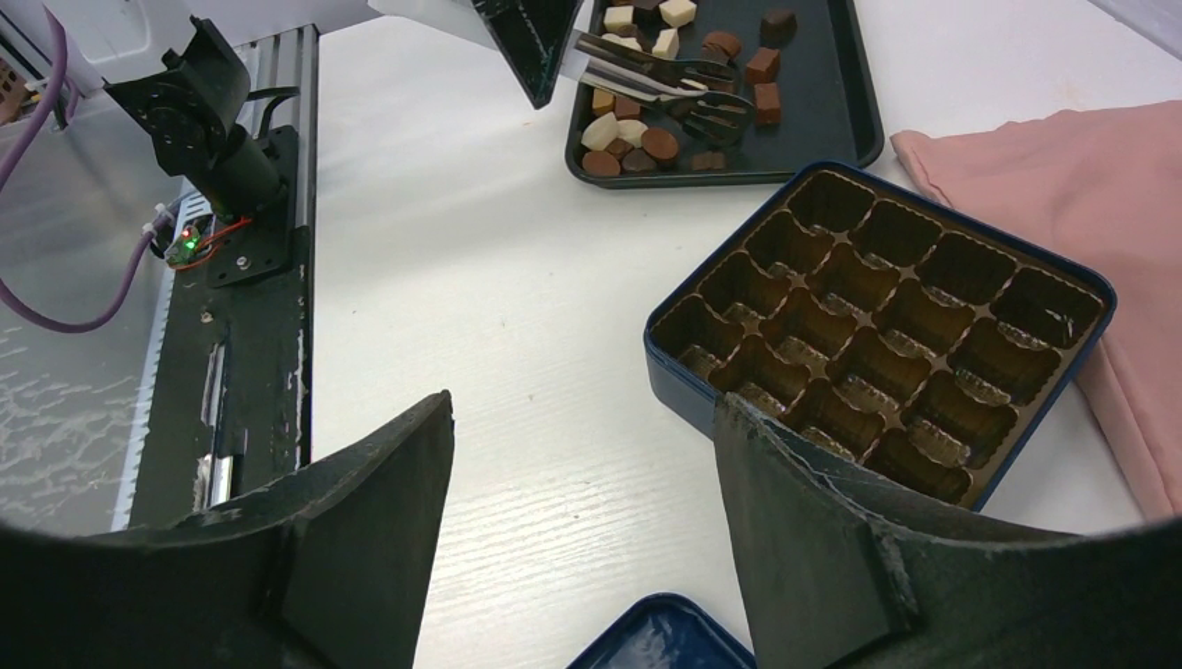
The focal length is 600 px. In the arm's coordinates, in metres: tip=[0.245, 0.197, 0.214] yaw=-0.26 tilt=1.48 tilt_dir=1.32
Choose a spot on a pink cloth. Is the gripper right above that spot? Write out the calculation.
Pink cloth: at (1069, 177)
Going straight down, the gripper lands at: (640, 583)
Offset right in the picture ≈ 0.284 m
Offset up in the picture ≈ 0.221 m
Picture right, in the arm's axes = (cos(yaw), sin(yaw)) = (cos(-0.26), sin(-0.26)) = (0.966, -0.257)
Picture up, in the arm's axes = (-sin(yaw), cos(yaw)) = (0.257, 0.966)
Move = offset right × picture right + offset up × picture up = 0.284 × (0.966, -0.257) + 0.221 × (0.257, 0.966) = (0.331, 0.140) m
Goal = tip + move = (0.245, 0.197) + (0.331, 0.140) = (0.576, 0.337) m
Length of the move = √(0.331² + 0.140²) = 0.359 m
Lined up (within 0.02 m)? 0.359 ≥ 0.02, so no
